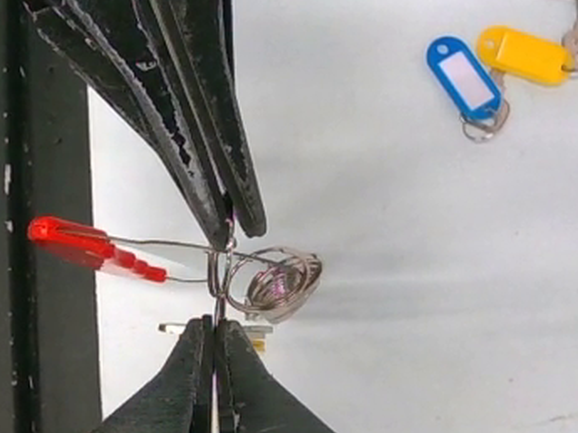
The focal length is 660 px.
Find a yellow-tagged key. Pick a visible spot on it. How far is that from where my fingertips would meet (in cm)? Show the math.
Where the fingertips would meet: at (214, 332), depth ≈ 14.9 cm
Yellow-tagged key: at (535, 59), depth ≈ 33.0 cm
Ahead = object depth - fingertip depth = 33.0 - 14.9 = 18.1 cm
Right of the fingertips ≈ 16.1 cm
Down from the fingertips ≈ -11.7 cm
Distance = sqrt(ahead^2 + right^2 + down^2) = sqrt(18.1^2 + 16.1^2 + (-11.7)^2) = 26.9 cm
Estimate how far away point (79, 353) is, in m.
0.330
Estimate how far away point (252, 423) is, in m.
0.086
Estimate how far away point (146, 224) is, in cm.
33.3
